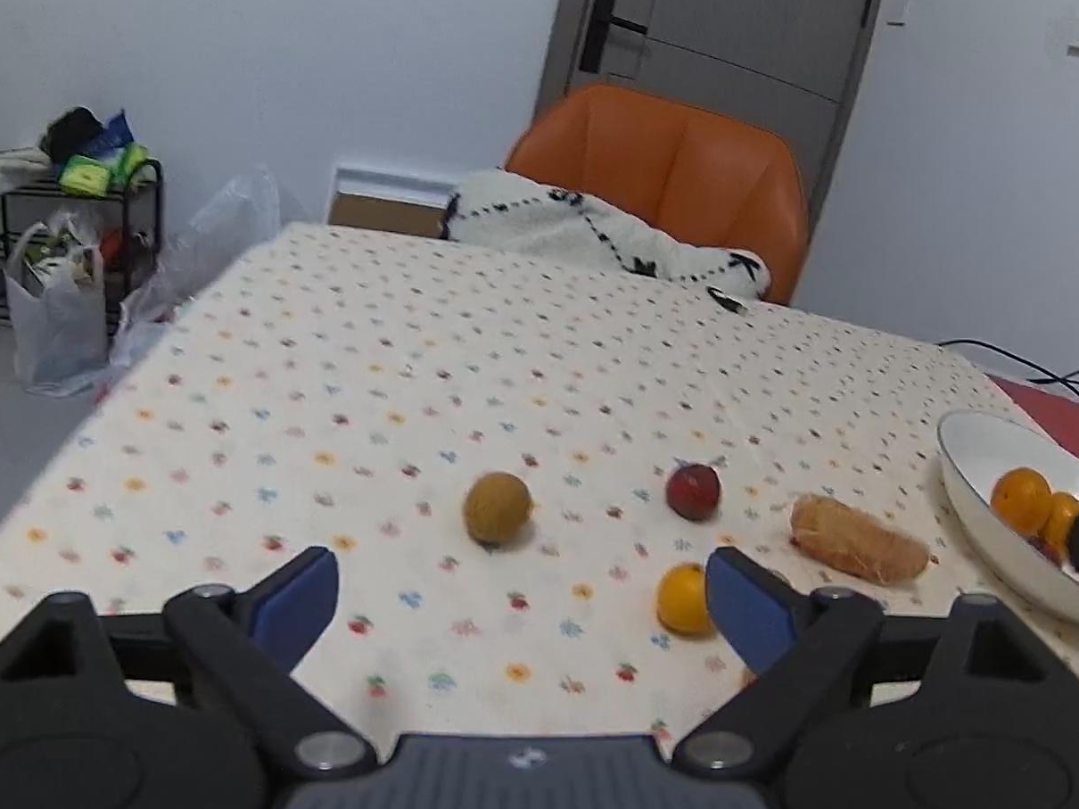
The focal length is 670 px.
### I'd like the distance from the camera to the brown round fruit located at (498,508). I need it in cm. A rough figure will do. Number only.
25

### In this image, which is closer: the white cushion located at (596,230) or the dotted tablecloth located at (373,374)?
dotted tablecloth

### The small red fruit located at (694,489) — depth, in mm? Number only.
286

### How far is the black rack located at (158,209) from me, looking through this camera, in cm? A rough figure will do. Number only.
163

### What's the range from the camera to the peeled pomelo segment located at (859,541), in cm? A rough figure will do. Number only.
26

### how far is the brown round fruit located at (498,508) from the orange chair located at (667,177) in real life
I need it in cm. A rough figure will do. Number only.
90

